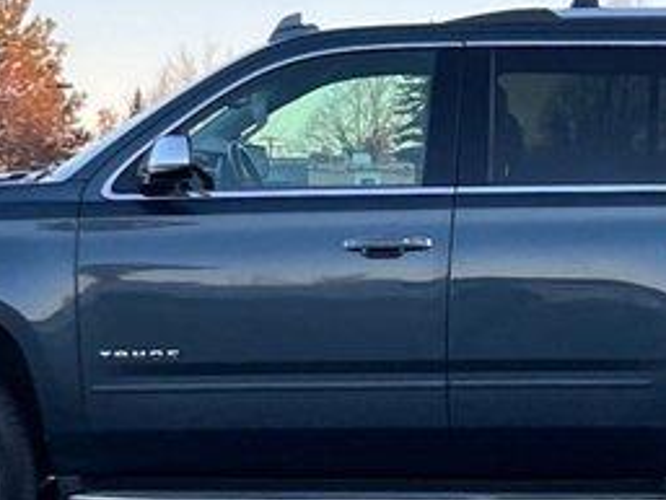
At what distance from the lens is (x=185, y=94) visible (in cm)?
653

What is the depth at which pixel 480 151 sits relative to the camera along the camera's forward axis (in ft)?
20.8

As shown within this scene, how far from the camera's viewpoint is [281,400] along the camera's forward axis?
6.23 m

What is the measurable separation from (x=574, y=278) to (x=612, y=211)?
26 centimetres

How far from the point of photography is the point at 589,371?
615cm

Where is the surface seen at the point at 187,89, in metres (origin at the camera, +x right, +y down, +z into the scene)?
(-0.49, -0.55, 6.53)

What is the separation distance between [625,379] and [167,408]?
1.50 m

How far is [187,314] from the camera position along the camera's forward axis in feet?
20.5

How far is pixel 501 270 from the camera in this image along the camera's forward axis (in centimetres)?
616

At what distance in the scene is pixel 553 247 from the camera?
6161 millimetres

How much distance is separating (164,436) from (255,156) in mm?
983

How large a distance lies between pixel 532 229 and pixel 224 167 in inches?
41.8

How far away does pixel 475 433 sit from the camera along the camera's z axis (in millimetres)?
6203

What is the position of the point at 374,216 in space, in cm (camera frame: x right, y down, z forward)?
(14, -11, 625)

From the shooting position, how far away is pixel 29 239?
633cm

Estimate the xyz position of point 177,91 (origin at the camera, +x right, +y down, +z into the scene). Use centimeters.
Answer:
(-53, -54, 655)

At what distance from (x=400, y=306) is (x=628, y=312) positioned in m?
0.74

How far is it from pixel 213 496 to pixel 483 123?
1531 millimetres
